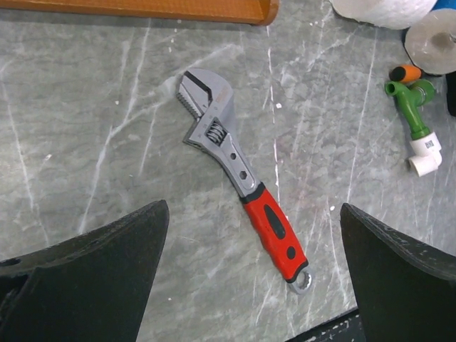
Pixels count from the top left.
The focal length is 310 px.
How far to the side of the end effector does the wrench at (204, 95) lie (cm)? That's 4.8 centimeters left.
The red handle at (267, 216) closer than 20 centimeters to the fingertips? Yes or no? Yes
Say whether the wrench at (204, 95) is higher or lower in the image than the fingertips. The wrench at (204, 95) is higher in the image.
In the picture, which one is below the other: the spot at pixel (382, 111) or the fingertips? The fingertips appear below the spot at pixel (382, 111) in the picture.
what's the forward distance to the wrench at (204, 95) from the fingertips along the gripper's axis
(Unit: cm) About 14.0 centimeters.
